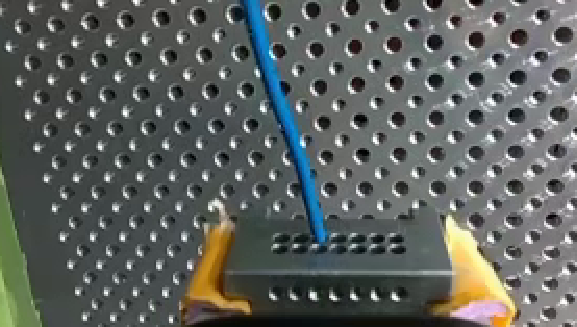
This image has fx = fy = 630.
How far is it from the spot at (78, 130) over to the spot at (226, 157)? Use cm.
Approximately 9 cm.
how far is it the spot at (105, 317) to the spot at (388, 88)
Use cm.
Approximately 24 cm.
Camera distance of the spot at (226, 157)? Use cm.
Approximately 36 cm.
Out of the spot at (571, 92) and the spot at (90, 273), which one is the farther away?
The spot at (90, 273).
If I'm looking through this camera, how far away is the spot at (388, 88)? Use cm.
Approximately 32 cm.
